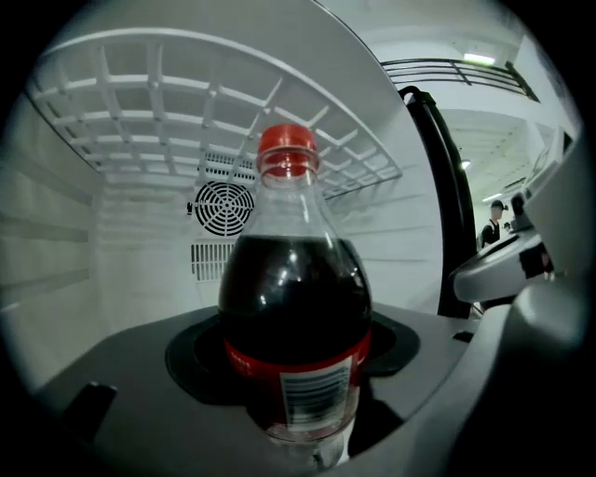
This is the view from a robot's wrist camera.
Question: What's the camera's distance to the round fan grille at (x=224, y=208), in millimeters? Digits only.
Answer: 171

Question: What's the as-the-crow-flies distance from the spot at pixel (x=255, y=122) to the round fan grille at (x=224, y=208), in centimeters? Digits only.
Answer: 11.9

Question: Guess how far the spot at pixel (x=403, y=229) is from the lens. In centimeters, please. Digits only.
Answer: 15.6

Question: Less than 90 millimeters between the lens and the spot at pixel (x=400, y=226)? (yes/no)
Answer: no

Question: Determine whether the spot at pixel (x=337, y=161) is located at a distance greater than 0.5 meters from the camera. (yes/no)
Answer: no

